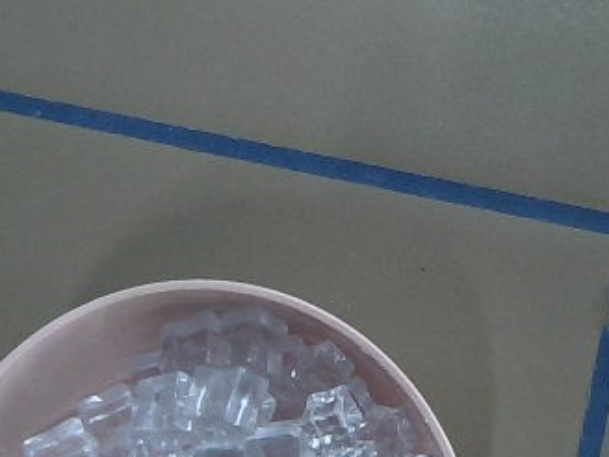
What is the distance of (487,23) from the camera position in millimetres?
398

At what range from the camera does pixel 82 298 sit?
424 mm

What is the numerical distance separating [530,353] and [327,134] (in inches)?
5.46

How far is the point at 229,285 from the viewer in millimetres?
310

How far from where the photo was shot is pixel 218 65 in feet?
1.382

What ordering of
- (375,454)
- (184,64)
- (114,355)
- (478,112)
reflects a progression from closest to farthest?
1. (375,454)
2. (114,355)
3. (478,112)
4. (184,64)

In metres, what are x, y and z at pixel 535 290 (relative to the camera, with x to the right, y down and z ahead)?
(0.105, 0.028, 0.383)

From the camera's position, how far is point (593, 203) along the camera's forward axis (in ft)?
1.251

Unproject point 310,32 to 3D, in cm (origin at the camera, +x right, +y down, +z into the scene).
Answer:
(0.3, -9.4, 41.4)

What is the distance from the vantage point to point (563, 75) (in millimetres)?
389

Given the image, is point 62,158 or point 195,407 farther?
point 62,158

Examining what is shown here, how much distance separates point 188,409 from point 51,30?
21.0 cm

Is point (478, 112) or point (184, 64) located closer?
point (478, 112)

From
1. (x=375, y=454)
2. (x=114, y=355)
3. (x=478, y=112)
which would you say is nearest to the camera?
(x=375, y=454)

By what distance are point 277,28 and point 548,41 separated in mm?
129

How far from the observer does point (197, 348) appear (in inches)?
13.72

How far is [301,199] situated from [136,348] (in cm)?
10.2

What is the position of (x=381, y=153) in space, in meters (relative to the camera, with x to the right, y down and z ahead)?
(0.036, -0.035, 0.402)

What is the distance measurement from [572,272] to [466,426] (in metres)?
0.085

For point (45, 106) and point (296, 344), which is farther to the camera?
point (45, 106)

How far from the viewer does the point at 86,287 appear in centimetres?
42.4

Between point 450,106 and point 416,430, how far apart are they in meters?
0.153

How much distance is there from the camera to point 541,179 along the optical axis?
0.387m
